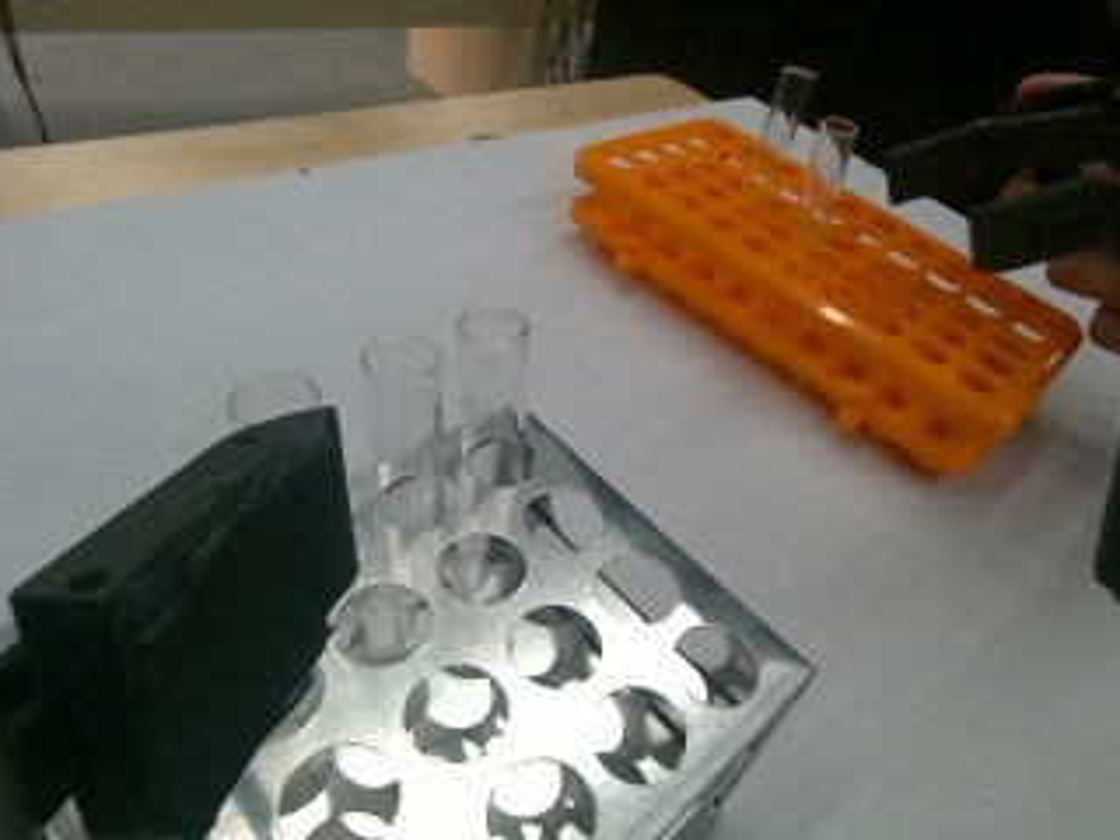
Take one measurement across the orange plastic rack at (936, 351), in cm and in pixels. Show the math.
Real size: about 24.1 cm
Edge pixels: (577, 154), (1027, 411)
Size in pixels = sqrt((1027 - 577)^2 + (411 - 154)^2) = 518 px
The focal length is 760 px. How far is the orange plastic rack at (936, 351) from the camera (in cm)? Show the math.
Depth = focal length * real size / size in pixels = 760 * 24.1 / 518 = 35.4 cm
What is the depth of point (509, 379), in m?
0.164
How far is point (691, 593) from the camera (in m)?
0.169
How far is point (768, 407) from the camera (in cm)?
34.4
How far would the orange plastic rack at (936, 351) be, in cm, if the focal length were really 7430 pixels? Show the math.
Depth = focal length * real size / size in pixels = 7430 * 24.1 / 518 = 345.7 cm
